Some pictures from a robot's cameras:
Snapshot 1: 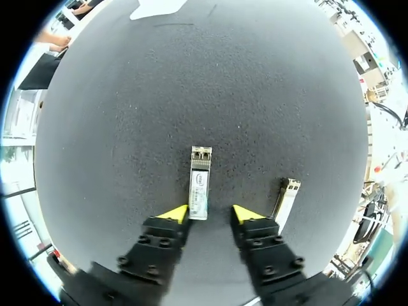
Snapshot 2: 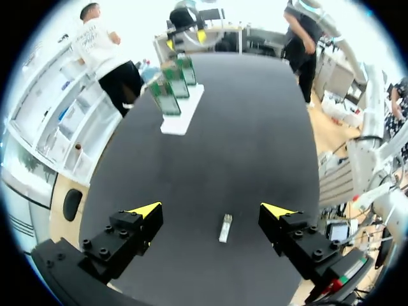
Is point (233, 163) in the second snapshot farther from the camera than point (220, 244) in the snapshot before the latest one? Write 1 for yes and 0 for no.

1

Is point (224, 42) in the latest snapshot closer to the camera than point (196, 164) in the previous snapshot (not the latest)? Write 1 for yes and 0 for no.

0

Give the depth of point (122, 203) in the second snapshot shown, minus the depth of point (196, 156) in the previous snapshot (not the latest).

8 inches.

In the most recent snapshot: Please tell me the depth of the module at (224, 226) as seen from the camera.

9 inches.

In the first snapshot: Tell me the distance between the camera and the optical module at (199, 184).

4 inches.

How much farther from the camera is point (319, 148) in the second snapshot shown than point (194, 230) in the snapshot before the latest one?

38 inches.

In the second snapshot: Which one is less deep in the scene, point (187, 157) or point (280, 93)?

Point (187, 157).

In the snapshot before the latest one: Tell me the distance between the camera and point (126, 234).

4 inches.

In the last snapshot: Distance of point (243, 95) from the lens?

17 inches.

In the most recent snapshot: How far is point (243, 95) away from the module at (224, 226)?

16 inches.

